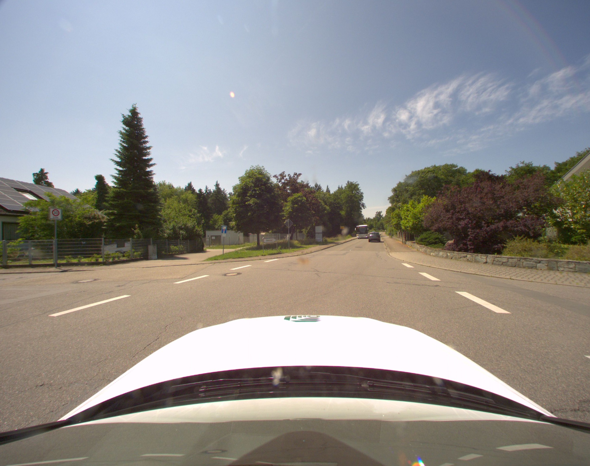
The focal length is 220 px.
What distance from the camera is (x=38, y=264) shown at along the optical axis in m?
12.8

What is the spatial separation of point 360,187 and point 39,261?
6917 centimetres

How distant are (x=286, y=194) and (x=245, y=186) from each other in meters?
9.78

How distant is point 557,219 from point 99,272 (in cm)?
2674

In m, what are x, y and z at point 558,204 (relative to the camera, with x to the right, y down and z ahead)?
(13.68, -1.43, 11.62)

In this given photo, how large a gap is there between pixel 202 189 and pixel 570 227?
276ft

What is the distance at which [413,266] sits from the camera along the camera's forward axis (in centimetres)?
1010

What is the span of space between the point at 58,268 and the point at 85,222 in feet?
24.6

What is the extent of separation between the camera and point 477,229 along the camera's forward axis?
12202 mm

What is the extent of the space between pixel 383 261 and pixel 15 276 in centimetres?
1808

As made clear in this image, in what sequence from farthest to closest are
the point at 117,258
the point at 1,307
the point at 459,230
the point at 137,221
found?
the point at 137,221 → the point at 117,258 → the point at 459,230 → the point at 1,307

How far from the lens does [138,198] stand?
2112cm

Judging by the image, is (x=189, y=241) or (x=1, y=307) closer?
(x=1, y=307)

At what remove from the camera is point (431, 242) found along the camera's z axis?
57.0 feet

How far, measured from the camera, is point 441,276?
755cm

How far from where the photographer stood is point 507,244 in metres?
10.6

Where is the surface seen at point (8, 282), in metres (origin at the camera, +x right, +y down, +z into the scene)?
(-11.55, 1.98, 8.78)

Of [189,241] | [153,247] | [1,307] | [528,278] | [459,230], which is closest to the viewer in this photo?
[1,307]

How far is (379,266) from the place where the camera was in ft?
33.2

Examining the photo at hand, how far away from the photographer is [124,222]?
18.7 metres

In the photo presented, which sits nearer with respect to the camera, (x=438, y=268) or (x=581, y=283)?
(x=581, y=283)

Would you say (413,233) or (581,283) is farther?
(413,233)

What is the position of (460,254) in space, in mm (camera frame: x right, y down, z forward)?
(8261, 1166, 11288)
